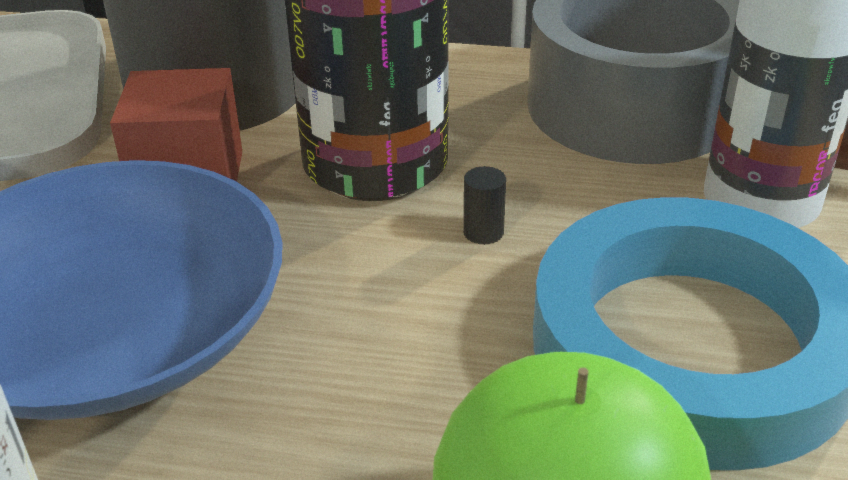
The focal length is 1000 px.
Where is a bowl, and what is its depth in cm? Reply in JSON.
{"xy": [126, 283], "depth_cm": 37.9}
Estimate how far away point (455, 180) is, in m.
0.436
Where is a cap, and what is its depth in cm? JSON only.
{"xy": [484, 205], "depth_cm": 38.9}
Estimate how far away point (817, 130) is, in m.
0.377
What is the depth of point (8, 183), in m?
0.439
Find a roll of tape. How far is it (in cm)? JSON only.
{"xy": [732, 257], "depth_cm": 37.1}
